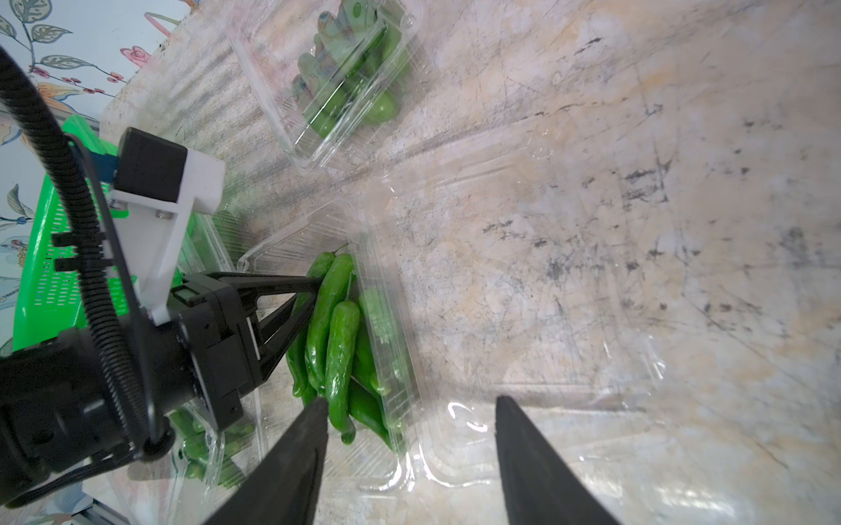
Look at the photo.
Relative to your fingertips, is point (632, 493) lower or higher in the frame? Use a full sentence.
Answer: In the frame, point (632, 493) appears lower than the fingertips.
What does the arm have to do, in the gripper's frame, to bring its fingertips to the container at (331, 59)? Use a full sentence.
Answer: Using the gripper's own axes, the move from the fingertips to the container at (331, 59) is 66 mm left, 111 mm up and 215 mm forward.
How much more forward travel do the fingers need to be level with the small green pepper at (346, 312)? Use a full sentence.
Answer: The approach depth from the fingertips to the small green pepper at (346, 312) is about 106 mm.
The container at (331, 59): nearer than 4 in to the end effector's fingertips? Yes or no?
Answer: no
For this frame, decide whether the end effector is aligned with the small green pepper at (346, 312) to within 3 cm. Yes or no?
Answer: no
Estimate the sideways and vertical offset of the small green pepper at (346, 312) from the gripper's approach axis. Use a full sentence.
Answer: The alignment correction needed for the small green pepper at (346, 312) in gripper coordinates is 47 mm left and 42 mm down.
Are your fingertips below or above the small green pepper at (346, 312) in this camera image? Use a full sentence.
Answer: In the camera image, the fingertips are below the small green pepper at (346, 312).
